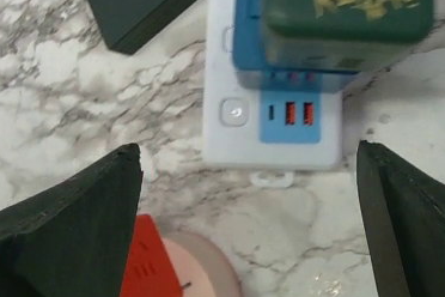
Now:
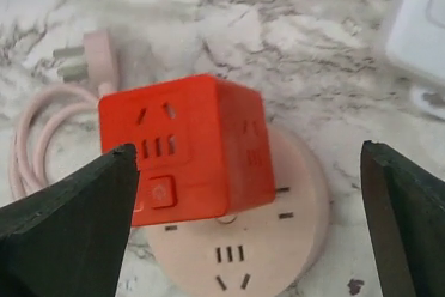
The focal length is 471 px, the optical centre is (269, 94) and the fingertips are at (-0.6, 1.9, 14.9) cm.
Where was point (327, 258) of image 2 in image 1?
out of view
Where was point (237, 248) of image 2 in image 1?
out of view
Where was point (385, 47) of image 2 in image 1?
[202, 156]
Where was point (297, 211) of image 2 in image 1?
out of view
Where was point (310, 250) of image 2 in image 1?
out of view
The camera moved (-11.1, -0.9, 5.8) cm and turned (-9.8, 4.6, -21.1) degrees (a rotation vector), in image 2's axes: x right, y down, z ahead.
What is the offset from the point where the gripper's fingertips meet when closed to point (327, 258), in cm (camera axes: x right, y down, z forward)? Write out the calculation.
Match in image 1: out of view, so can't triangulate
Estimated depth ≈ 25.5 cm
Right of the camera = (x - centre x) * depth / focal length = (327 - 269) * 25.5 / 471 = 3.1 cm
Down from the camera = (y - centre y) * depth / focal length = (258 - 94) * 25.5 / 471 = 8.9 cm
Offset = (right, down, depth) - fingertips = (3.1, 8.9, 25.5) - (-0.6, 1.9, 14.9) = (3.7, 7.0, 10.6) cm
Between the fingers? no
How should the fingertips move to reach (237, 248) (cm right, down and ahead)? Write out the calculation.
Match in image 1: out of view, so can't triangulate
Estimated depth ≈ 24.1 cm
Right of the camera = (x - centre x) * depth / focal length = (237 - 269) * 24.1 / 471 = -1.6 cm
Down from the camera = (y - centre y) * depth / focal length = (248 - 94) * 24.1 / 471 = 7.9 cm
Offset = (right, down, depth) - fingertips = (-1.6, 7.9, 24.1) - (-0.6, 1.9, 14.9) = (-1.0, 6.0, 9.2) cm
Between the fingers? no
